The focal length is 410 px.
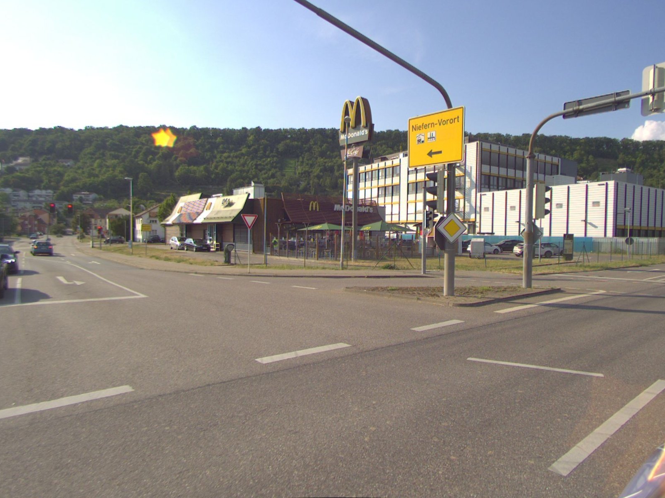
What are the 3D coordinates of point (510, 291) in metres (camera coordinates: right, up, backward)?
(5.25, -1.20, -12.09)

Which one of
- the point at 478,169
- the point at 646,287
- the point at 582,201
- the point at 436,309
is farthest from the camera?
the point at 478,169

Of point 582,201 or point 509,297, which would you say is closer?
point 509,297

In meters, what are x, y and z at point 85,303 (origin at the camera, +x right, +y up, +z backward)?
(-6.34, -1.34, -10.73)

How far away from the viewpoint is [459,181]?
73.3m

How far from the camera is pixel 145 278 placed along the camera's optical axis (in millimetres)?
19274

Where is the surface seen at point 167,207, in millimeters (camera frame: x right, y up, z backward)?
(-31162, 7524, -78441)

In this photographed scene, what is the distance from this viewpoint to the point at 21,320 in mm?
8177

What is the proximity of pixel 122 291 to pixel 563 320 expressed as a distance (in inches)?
502

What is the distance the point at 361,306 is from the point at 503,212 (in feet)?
208

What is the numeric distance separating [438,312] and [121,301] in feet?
27.1

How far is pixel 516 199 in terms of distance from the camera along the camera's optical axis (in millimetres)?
64926

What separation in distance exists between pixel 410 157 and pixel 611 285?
9.08m

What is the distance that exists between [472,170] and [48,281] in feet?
221

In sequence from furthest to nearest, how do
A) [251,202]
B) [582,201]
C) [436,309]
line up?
[582,201]
[251,202]
[436,309]

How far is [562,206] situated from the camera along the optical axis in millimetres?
58916

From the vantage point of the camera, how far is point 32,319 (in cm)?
833

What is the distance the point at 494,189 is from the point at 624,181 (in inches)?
857

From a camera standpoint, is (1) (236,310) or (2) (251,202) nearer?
(1) (236,310)

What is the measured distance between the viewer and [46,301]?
10.9 metres

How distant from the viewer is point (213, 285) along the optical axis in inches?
613

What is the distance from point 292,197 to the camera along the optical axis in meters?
41.1
